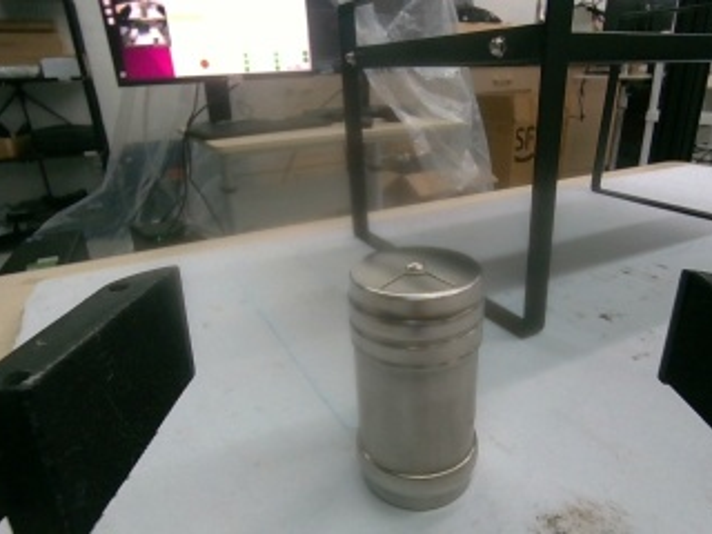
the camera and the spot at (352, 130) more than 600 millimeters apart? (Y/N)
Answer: N
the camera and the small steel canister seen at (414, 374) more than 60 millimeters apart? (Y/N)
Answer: Y
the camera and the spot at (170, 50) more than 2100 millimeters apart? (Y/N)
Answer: N
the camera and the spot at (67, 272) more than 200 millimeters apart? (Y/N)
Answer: Y
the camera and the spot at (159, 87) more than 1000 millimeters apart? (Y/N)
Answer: Y
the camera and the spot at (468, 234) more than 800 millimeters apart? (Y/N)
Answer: N
